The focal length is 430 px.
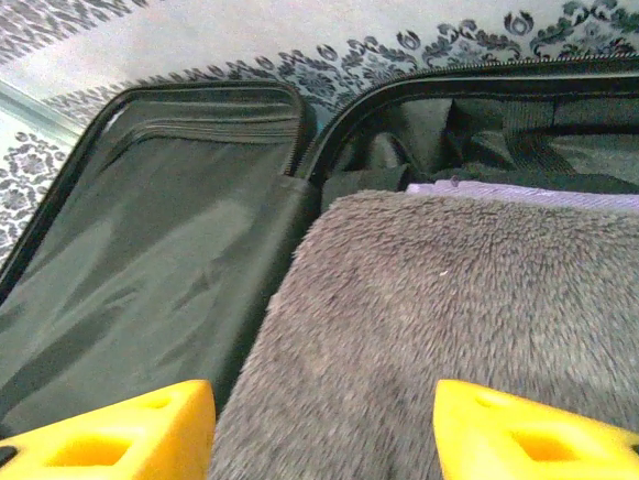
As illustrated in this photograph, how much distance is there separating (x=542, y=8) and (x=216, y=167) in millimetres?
229

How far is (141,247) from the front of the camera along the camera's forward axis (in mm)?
339

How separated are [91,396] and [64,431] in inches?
10.56

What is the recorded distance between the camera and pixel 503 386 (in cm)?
12.4

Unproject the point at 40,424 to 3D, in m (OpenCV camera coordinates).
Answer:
(-0.208, 0.137, 0.320)

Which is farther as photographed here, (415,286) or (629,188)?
(629,188)

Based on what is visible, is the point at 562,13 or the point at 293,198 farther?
the point at 293,198

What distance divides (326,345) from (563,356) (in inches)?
2.90

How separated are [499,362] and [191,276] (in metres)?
0.211

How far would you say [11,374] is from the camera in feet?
1.188

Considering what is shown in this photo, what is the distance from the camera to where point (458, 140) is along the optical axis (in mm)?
238

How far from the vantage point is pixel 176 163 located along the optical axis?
36.4 cm

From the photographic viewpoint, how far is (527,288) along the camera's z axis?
0.442 feet

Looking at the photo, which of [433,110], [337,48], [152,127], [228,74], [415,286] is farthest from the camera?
[152,127]

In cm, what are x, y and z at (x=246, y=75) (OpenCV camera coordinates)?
(-5.8, -13.2, 34.5)

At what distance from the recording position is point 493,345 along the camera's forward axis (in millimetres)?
131

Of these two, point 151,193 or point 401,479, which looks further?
point 151,193

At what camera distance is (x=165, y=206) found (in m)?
0.344

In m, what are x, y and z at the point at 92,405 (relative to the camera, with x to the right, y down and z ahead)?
(-0.155, 0.113, 0.294)

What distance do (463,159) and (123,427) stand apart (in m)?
0.223

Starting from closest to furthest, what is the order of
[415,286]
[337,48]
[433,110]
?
[415,286] < [433,110] < [337,48]

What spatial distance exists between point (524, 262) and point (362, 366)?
0.063 meters

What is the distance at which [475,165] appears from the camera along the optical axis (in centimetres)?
24.1
